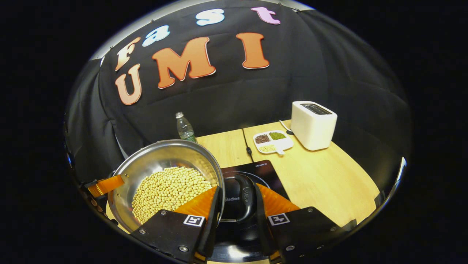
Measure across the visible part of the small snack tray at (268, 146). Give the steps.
Real size ≈ 16.7 cm
Opposite edges: (253, 142), (293, 142)
Apparent size = 293 − 253 = 40 px
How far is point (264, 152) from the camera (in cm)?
42.3
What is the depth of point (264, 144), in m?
0.46
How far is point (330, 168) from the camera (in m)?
0.27
